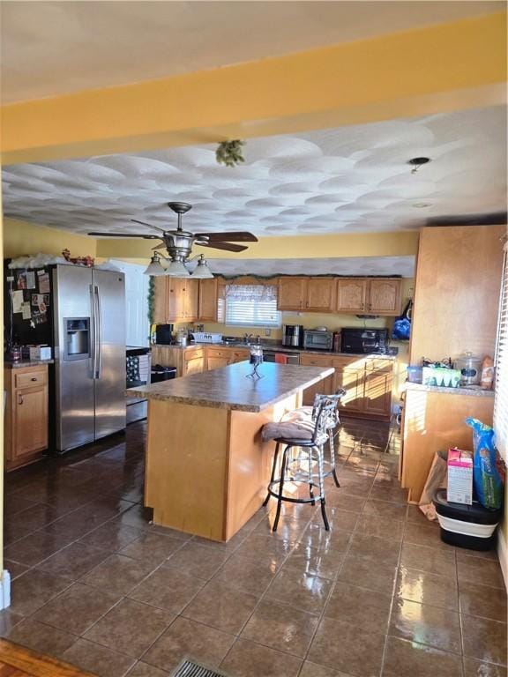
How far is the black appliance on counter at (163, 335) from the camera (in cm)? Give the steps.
Endpoints: (164, 323), (164, 345)
True size ~ 33.2 cm
Size in pixels = 345 - 323 = 22 px
Focal length ~ 440 px
Depth = focal length * true size / size in pixels = 440 * 33.2 / 22 = 664.0 cm
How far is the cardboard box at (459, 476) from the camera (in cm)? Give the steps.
Endpoints: (460, 449), (459, 504)
True size ~ 35.5 cm
Size in pixels = sqrt((460 - 459)**2 + (504 - 449)**2) = 55 px
Depth = focal length * true size / size in pixels = 440 * 35.5 / 55 = 284.0 cm
